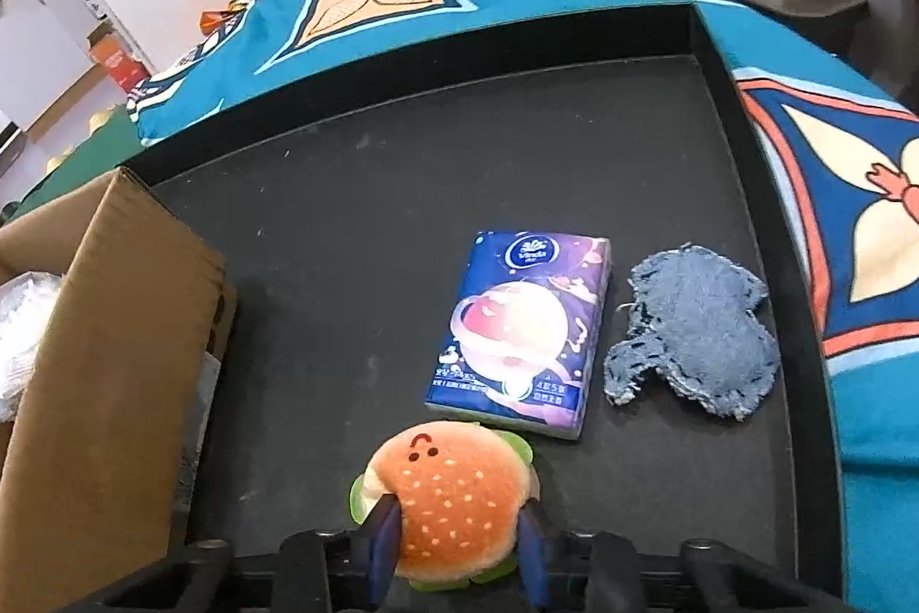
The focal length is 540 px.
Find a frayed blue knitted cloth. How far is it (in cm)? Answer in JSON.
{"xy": [695, 330], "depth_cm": 16.4}
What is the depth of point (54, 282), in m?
0.18
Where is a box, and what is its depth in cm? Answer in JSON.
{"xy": [73, 512], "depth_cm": 14.5}
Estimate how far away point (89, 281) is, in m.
0.16
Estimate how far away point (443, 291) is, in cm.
22.1
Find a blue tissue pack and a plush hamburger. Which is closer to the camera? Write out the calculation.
Blue tissue pack: at (514, 362), depth ≈ 17.4 cm
Plush hamburger: at (458, 480), depth ≈ 13.4 cm
Depths: 13.4 < 17.4
Closer: plush hamburger
